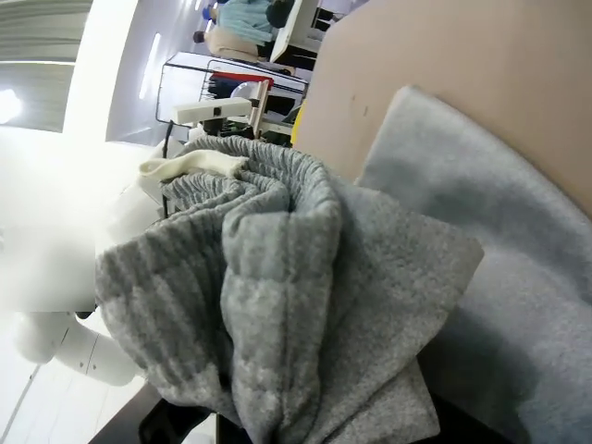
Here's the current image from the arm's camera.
At what distance from the camera does the spot at pixel (7, 188) appear?
a. 5.27 m
b. 1.97 m
c. 3.22 m
-> c
Does the spot at pixel (103, 191) fall at a range of less than 2 m from the camera?
a. Yes
b. No
-> b
Could you estimate how far the spot at pixel (78, 154) is from the camera?
a. 3.44 m
b. 1.11 m
c. 1.95 m
d. 6.08 m
-> a
